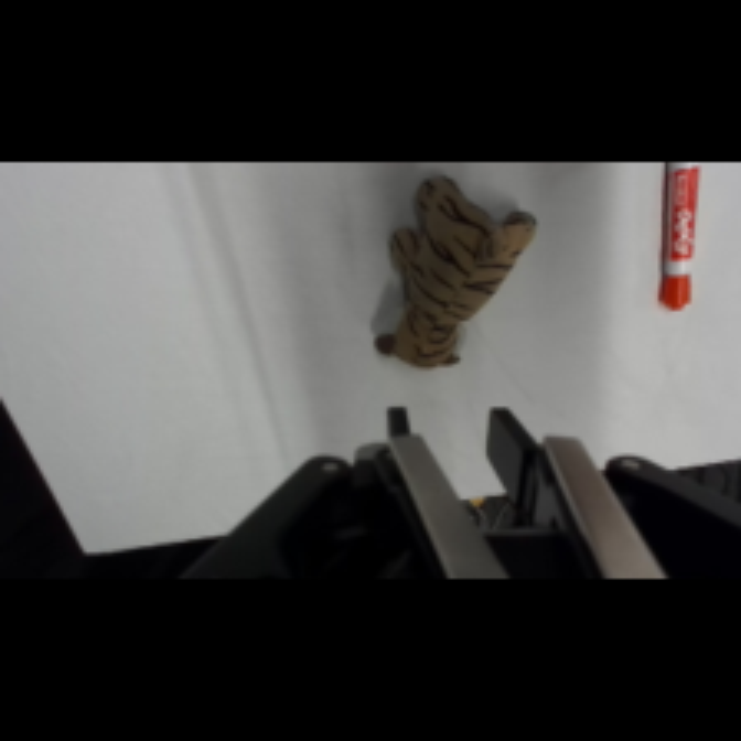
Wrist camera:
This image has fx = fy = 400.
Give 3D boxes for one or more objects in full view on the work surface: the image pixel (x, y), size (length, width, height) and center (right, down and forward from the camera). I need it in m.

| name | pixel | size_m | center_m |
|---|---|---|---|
| red marker | [686, 213] | [0.109, 0.020, 0.016] | [0.242, -0.105, 0.317] |
| brown striped plush toy | [458, 259] | [0.141, 0.091, 0.033] | [0.055, -0.070, 0.324] |

